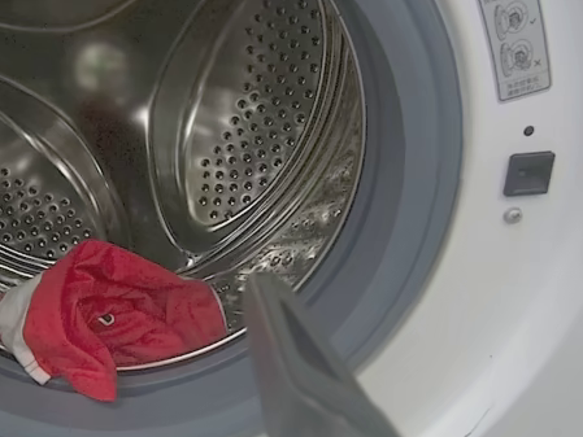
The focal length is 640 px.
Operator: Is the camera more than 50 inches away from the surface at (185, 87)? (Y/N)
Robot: N
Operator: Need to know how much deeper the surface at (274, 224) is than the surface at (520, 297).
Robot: 15.1 inches
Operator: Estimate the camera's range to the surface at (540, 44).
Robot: 13.2 inches
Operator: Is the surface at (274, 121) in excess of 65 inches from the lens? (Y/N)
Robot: N
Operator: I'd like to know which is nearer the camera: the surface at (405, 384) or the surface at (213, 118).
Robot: The surface at (405, 384)
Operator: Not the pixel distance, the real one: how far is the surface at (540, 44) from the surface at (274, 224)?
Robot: 18.4 inches
